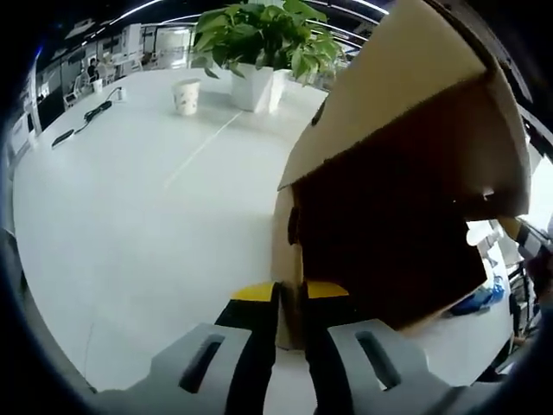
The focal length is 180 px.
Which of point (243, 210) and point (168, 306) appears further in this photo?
point (243, 210)

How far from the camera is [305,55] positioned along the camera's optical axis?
0.33m

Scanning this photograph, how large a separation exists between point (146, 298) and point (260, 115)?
1.425 feet

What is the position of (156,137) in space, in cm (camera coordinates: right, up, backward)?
(-25.1, 12.3, -28.1)

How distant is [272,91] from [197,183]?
0.30m

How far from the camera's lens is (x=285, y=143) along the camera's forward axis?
0.35 m

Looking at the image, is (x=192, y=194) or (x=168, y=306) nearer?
(x=168, y=306)

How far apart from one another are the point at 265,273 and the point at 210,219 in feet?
0.29

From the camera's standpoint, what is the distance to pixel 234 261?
0.17 meters

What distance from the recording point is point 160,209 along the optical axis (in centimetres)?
19.0

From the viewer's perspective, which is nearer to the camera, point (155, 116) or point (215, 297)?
point (215, 297)

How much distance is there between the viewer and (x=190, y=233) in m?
0.18

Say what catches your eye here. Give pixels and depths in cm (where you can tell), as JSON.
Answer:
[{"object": "lid", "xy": [406, 78]}, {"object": "white worktop", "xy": [130, 216], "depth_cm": 16.9}, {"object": "white pot", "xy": [255, 82], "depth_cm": 35.9}, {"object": "shoe box", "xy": [406, 173]}, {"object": "paper cup", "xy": [186, 95], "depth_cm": 31.8}]

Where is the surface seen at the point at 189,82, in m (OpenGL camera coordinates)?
(-0.225, 0.280, -0.326)

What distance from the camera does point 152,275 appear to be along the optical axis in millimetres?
138

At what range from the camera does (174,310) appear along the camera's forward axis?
12.4 cm

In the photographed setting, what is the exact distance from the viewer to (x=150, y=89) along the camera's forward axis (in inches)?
18.95

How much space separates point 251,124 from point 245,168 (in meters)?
0.15
